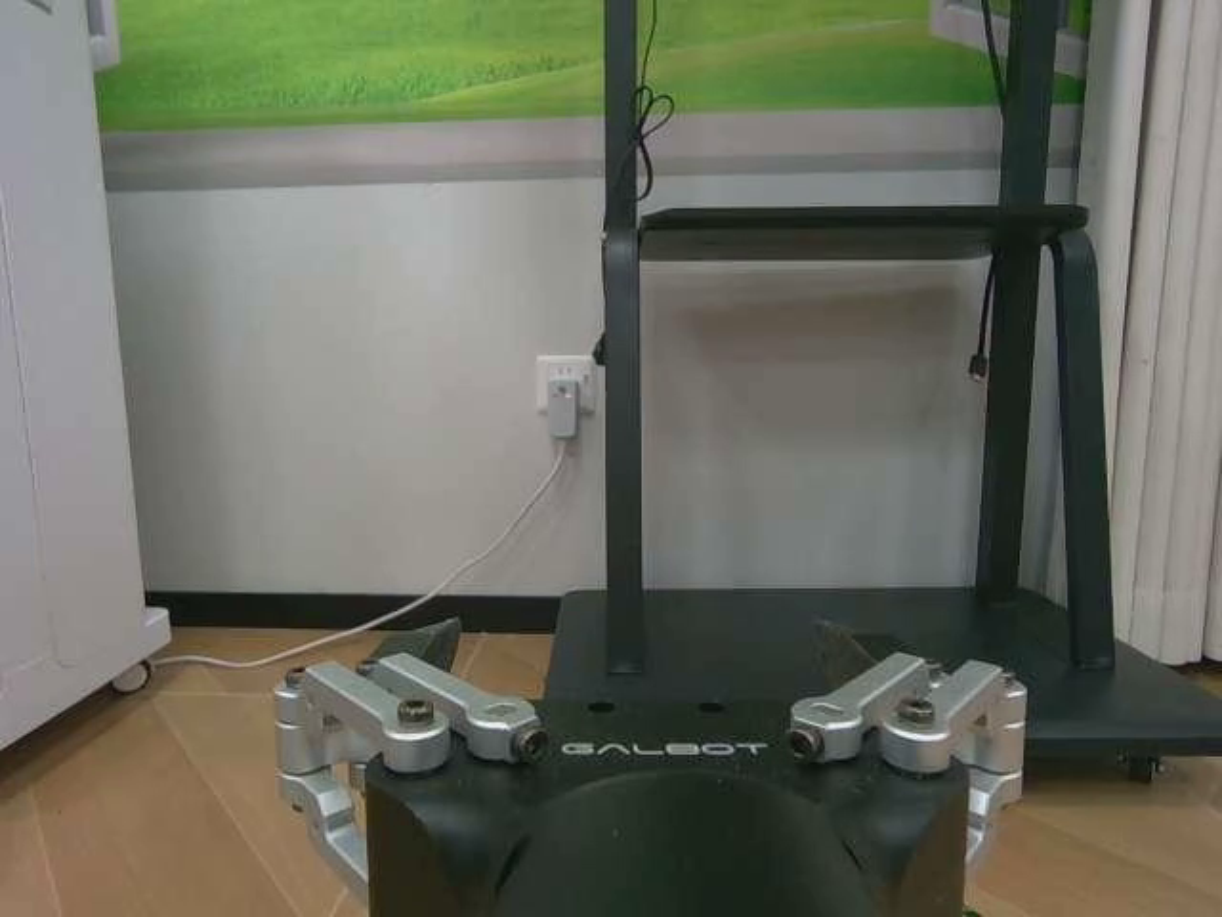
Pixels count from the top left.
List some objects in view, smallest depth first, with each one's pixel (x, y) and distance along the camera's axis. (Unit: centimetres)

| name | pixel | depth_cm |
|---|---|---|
| black metal rolling stand | [1091, 692] | 77.4 |
| white cabinet | [73, 614] | 82.9 |
| beige curtain | [1150, 180] | 91.0 |
| black cable | [978, 367] | 95.9 |
| black cable | [653, 109] | 106.8 |
| white power plug | [564, 396] | 110.0 |
| white wall socket | [581, 369] | 112.3 |

